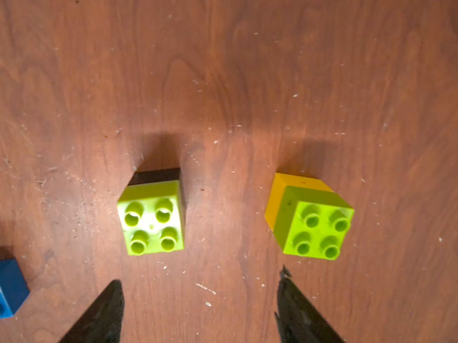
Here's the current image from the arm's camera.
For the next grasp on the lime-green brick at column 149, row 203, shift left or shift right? For the lime-green brick at column 149, row 203, it's left.
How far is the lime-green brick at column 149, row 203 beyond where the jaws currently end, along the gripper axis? I'd say 3.8 cm.
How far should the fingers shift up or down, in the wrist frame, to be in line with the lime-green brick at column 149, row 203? Nudge it 1.5 cm up.
